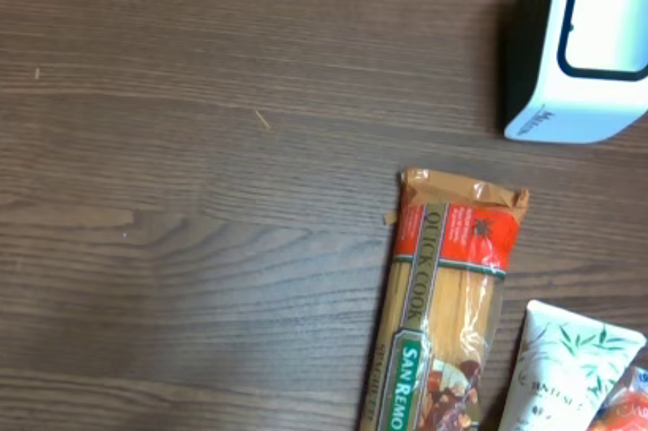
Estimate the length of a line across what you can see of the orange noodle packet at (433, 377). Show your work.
Actual size ~ 7.2 cm
Endpoints: (371, 366), (478, 386)
Apparent size = sqrt((478 - 371)**2 + (386 - 366)**2) = 109 px
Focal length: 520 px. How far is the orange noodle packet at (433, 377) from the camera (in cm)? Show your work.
Distance = focal length * actual size / apparent size = 520 * 7.2 / 109 = 34.3 cm
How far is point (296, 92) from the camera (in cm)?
40.0
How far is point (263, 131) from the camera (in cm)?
39.6
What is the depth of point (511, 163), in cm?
40.8
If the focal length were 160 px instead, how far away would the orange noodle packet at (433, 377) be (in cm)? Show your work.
Distance = focal length * actual size / apparent size = 160 * 7.2 / 109 = 10.6 cm
